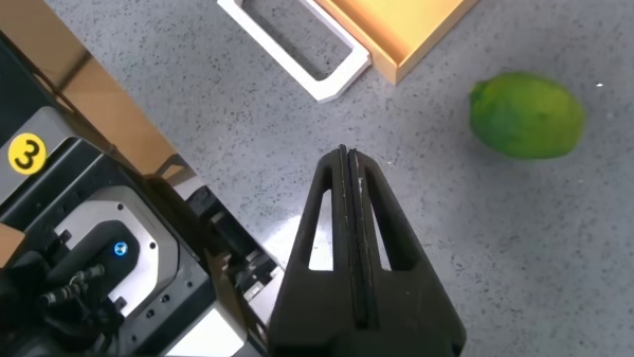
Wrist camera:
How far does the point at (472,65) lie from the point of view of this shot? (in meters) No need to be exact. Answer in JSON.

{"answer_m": 0.30}

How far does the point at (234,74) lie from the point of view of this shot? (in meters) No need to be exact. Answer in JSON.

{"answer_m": 0.34}

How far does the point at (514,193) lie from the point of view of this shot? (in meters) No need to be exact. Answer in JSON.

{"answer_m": 0.30}

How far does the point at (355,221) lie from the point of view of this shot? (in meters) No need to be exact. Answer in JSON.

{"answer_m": 0.09}

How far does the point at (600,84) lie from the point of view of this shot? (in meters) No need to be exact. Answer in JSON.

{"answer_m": 0.28}

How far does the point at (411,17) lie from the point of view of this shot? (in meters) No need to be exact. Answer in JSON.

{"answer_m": 0.31}

